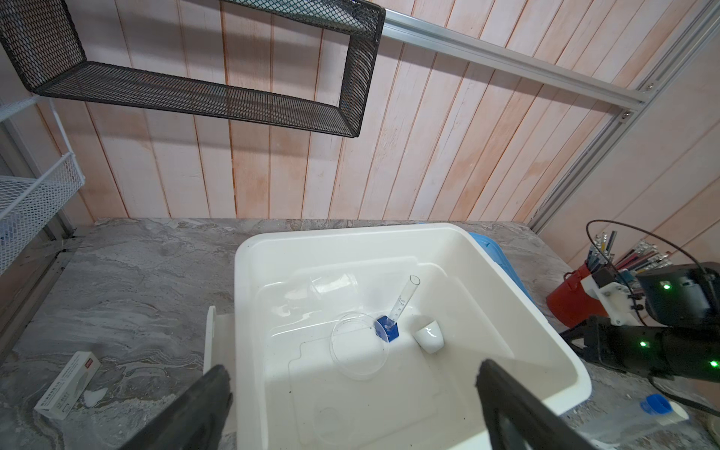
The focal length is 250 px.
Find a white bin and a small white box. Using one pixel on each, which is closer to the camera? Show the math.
White bin: pixel (306, 275), depth ≈ 33.9 cm
Small white box: pixel (61, 396), depth ≈ 26.1 cm
Comparison: 26.1 < 33.9
Closer to the camera: small white box
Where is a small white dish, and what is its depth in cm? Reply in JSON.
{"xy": [428, 336], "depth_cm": 40.6}
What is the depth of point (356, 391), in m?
0.353
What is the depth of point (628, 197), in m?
0.644
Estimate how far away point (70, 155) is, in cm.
30.8
